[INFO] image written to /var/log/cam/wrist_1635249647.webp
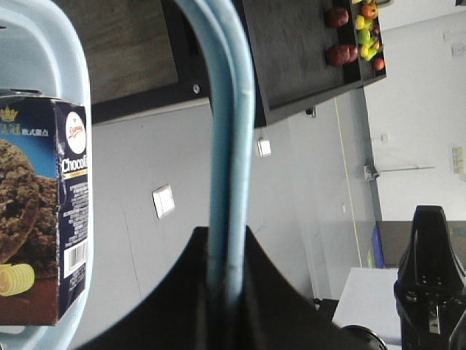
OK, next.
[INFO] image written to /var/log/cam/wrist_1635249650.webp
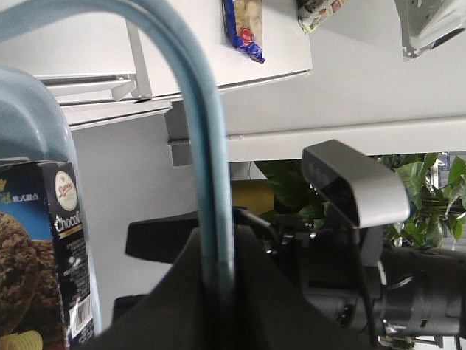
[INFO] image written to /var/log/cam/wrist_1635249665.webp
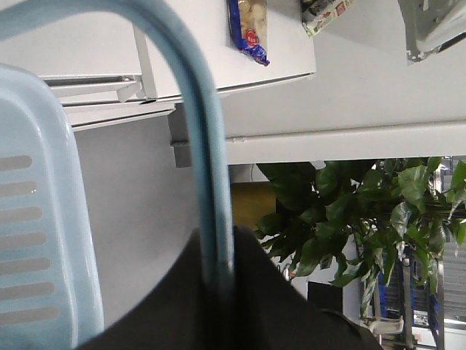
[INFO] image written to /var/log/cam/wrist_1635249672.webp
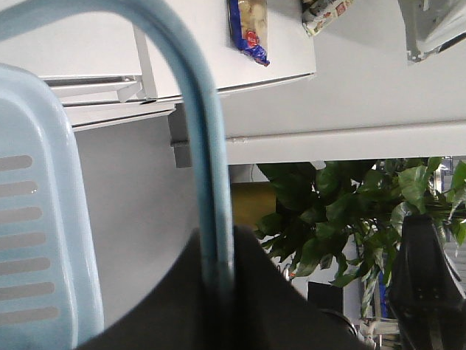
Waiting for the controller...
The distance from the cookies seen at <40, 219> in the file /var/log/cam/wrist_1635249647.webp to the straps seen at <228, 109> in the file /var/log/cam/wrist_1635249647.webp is 16 cm.
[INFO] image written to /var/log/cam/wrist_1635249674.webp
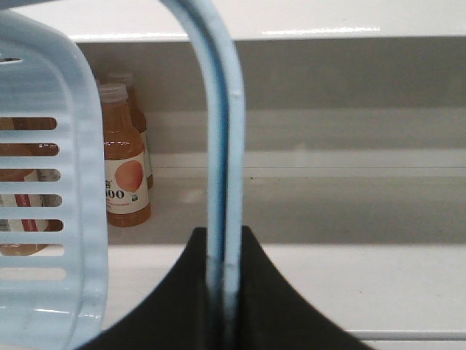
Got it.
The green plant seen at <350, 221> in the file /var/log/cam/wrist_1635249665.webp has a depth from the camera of 159 cm.
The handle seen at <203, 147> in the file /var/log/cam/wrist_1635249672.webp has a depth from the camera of 8 cm.
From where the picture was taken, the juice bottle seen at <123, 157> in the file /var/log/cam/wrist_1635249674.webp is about 51 cm away.
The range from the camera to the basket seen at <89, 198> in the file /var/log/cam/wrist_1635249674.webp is 24 cm.
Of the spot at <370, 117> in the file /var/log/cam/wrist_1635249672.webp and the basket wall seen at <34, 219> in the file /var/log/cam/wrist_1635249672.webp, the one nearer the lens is the basket wall seen at <34, 219> in the file /var/log/cam/wrist_1635249672.webp.
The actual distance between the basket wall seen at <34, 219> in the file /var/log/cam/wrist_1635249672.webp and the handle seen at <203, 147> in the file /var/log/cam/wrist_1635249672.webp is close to 21 cm.
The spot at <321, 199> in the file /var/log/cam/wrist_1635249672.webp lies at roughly 161 cm from the camera.
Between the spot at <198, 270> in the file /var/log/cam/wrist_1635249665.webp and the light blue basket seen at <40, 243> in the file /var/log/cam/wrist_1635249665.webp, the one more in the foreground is the spot at <198, 270> in the file /var/log/cam/wrist_1635249665.webp.
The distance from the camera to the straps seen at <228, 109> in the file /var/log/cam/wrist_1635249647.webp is 9 cm.
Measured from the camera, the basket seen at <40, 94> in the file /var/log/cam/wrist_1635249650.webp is 22 cm away.
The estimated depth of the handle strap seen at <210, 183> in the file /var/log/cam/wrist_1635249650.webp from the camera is 9 cm.
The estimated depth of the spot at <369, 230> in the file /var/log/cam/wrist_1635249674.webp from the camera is 51 cm.
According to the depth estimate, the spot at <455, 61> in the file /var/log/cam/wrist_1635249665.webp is 111 cm from the camera.
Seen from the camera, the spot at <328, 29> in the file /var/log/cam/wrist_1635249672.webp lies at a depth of 120 cm.
